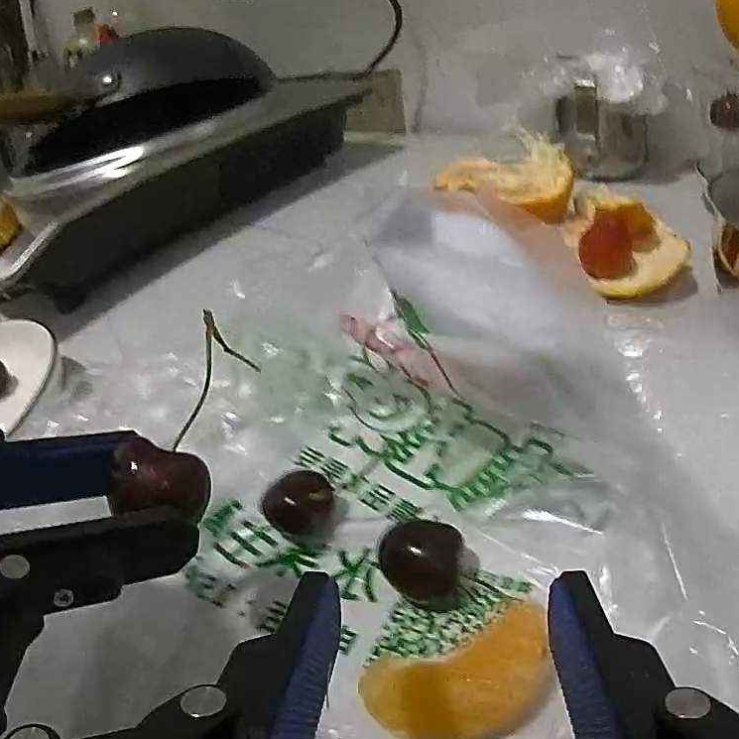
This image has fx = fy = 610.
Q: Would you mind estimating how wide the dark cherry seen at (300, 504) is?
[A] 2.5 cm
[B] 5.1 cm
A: A
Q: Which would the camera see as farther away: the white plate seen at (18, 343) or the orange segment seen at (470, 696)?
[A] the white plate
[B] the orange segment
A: A
